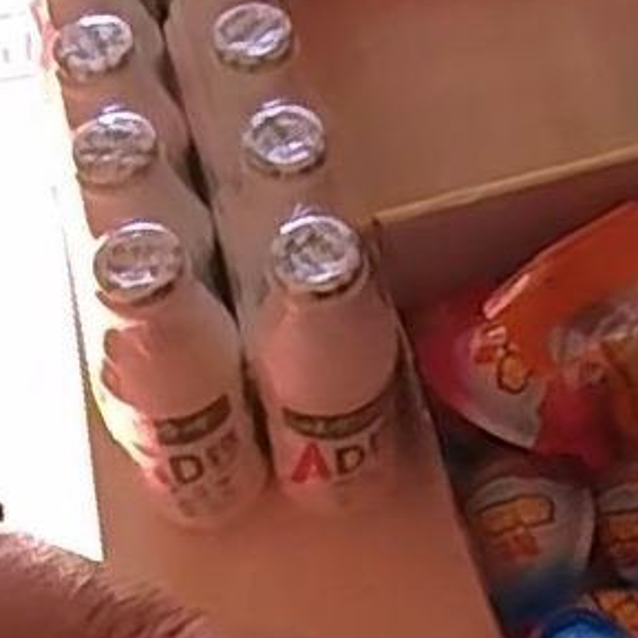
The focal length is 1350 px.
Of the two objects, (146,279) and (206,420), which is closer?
(146,279)

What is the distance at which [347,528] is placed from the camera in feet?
1.774

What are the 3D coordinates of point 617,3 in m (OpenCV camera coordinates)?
(0.149, -0.158, 0.673)

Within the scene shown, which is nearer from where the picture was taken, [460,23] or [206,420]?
[206,420]

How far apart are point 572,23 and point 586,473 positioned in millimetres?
271

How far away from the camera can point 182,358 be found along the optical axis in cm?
45.3

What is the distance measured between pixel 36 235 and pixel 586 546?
150.9 centimetres

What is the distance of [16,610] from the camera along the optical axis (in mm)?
307

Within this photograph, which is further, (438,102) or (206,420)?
(438,102)

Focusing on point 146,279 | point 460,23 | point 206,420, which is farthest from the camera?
point 460,23

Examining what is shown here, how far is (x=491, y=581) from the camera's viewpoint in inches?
19.09

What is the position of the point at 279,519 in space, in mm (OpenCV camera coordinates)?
(-16, 79, 543)

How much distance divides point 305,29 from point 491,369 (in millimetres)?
274

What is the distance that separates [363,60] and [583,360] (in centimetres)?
26.5

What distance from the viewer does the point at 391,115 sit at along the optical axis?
688 mm

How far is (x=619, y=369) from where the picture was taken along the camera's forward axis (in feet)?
1.508

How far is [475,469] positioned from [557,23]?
0.871 ft

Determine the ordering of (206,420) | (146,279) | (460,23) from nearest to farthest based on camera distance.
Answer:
1. (146,279)
2. (206,420)
3. (460,23)

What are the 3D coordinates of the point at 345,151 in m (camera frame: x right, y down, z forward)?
(0.014, -0.087, 0.695)

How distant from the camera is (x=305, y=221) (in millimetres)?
441

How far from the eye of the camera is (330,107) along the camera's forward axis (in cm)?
69.0

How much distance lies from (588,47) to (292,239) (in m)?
0.293

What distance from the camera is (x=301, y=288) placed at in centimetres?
43.2
